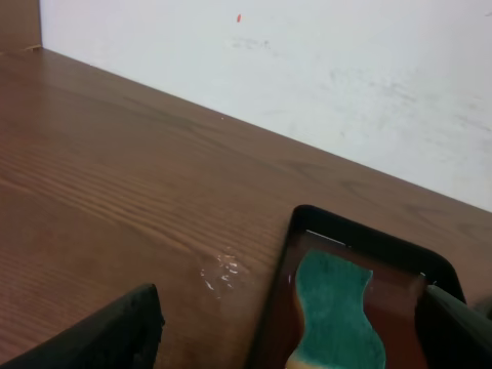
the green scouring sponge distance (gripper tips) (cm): 18.0
